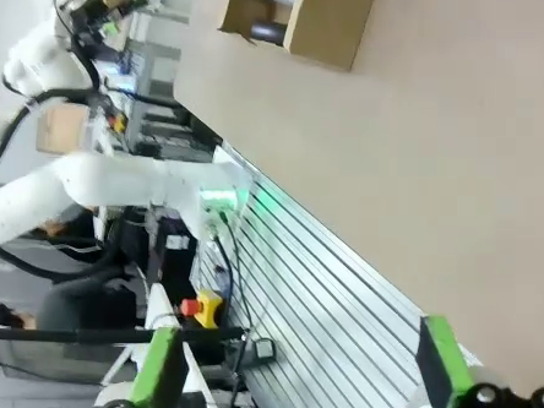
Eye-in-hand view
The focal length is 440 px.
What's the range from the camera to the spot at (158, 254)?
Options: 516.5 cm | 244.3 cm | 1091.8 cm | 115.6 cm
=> 244.3 cm
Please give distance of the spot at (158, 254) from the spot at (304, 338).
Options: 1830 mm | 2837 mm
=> 1830 mm
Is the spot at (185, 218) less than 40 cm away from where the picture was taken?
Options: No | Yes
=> No
